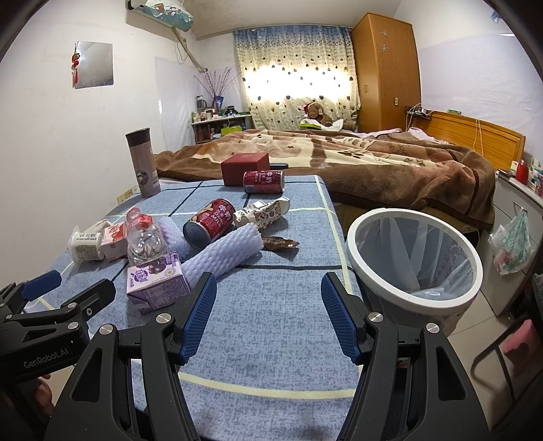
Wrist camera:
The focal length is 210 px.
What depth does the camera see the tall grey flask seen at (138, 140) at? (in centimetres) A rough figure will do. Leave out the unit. 45
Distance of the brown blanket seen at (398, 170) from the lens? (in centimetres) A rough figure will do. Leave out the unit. 68
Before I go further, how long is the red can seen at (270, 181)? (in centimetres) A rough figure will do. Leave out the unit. 9
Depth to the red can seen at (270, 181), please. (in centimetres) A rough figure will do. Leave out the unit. 43
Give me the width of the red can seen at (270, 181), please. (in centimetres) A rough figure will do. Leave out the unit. 5
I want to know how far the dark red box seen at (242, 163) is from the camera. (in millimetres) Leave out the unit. 480
